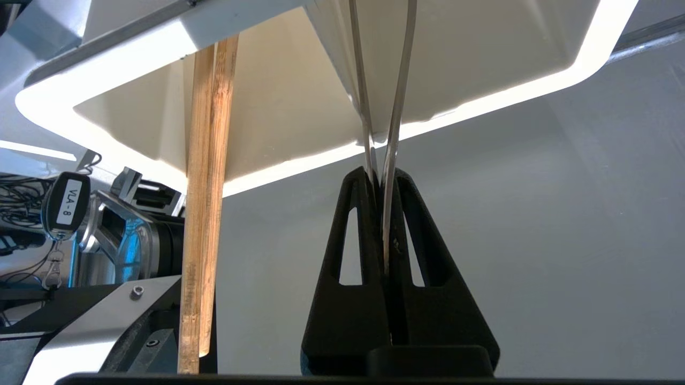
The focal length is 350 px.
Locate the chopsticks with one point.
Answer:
(206,214)

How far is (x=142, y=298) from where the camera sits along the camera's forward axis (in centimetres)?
32.3

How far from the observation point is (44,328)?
0.261 metres

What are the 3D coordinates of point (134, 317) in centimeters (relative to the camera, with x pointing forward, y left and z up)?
(30.6, 18.4, -10.9)

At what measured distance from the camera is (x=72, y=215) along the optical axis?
1.008 ft

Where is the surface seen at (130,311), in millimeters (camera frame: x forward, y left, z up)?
(308, 189, -104)

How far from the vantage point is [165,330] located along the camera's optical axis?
1.078 ft

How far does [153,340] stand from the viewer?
323mm

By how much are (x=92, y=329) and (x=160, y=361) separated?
0.080 metres

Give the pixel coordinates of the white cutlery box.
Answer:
(300, 114)

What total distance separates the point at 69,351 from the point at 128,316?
0.045 metres

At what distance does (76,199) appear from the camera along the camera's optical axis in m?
0.310

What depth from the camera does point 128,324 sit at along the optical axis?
0.300m

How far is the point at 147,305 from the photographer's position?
0.321m
